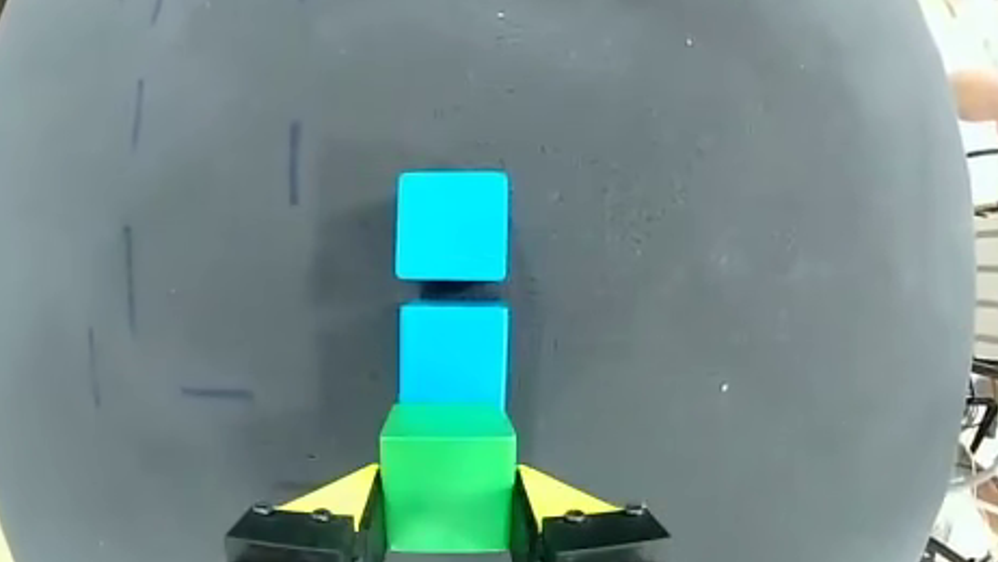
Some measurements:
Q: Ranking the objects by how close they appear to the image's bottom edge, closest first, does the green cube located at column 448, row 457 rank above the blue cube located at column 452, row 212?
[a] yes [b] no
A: [a] yes
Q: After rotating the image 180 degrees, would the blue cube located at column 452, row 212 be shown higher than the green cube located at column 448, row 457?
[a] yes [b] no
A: [b] no
